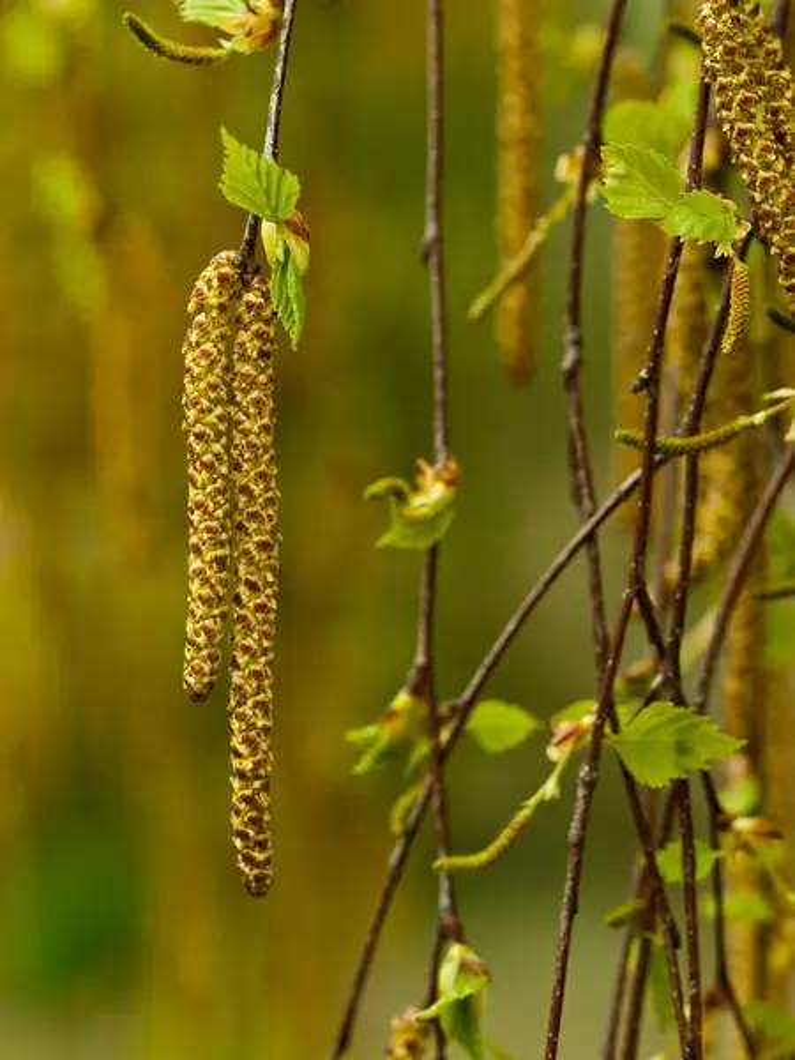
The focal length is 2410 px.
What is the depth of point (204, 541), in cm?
22.7
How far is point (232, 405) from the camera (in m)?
0.229
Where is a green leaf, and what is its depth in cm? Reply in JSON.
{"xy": [670, 744], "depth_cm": 25.2}
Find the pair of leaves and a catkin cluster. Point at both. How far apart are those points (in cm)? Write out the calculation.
Pair of leaves: at (274, 212), depth: about 22.2 cm
Catkin cluster: at (232, 532), depth: about 22.9 cm
Difference across the image: about 3.0 cm
Depth difference = 22.9 - 22.2 = 0.7 cm
Straight-line distance = sqrt(difference across the image^2 + depth difference^2) = sqrt(3.0^2 + 0.7^2) = 3.1 cm
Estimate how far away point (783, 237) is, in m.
0.215
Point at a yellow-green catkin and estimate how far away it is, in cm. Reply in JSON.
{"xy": [251, 583], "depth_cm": 23.1}
